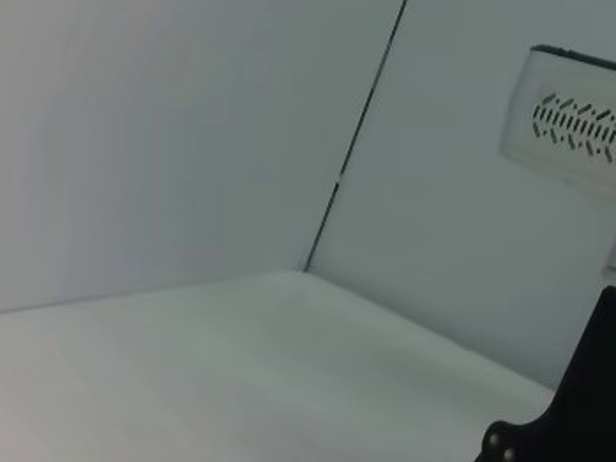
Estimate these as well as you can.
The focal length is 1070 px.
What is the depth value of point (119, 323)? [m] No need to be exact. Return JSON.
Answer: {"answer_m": 0.68}
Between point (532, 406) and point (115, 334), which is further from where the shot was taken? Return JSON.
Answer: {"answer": "point (532, 406)"}
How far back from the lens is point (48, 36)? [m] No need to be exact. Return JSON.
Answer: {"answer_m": 0.57}
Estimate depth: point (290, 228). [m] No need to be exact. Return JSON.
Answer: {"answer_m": 0.91}
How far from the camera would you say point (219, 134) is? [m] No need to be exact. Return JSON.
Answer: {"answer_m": 0.76}
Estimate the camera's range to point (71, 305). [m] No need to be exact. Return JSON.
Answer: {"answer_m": 0.68}
